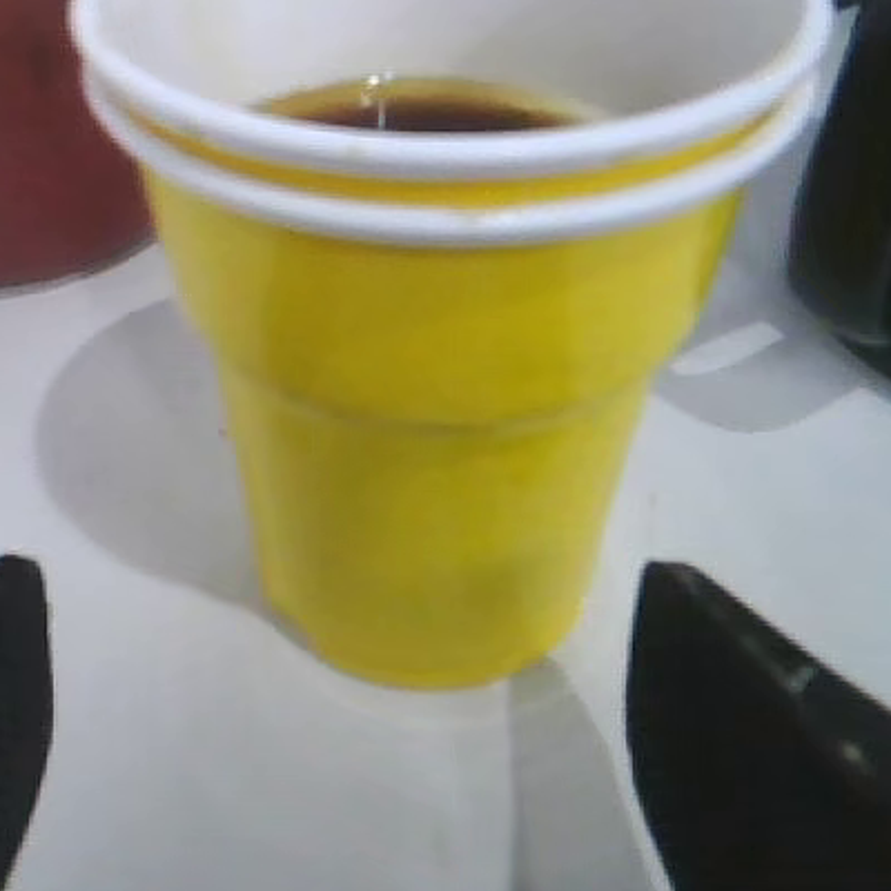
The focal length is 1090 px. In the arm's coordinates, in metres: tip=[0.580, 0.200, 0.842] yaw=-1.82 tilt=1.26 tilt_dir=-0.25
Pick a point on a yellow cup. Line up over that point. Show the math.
Yellow cup: at (453, 361)
Where the gripper would land: (332, 670)
Offset right in the picture ≈ 0.010 m
Offset up in the picture ≈ 0.001 m
Picture right, in the arm's axes = (cos(yaw), sin(yaw)) = (cos(-1.82), sin(-1.82)) = (-0.247, -0.969)
Picture up, in the arm's axes = (-sin(yaw), cos(yaw)) = (0.969, -0.247)
Move = offset right × picture right + offset up × picture up = 0.010 × (-0.247, -0.969) + 0.001 × (0.969, -0.247) = (-0.002, -0.010) m
New position = tip + move = (0.580, 0.200) + (-0.002, -0.010) = (0.578, 0.190) m
Distance to move = √((-0.002)² + (-0.010)²) = 0.010 m
Lined up before moving (within 0.02 m)? 0.010 < 0.02, so yes
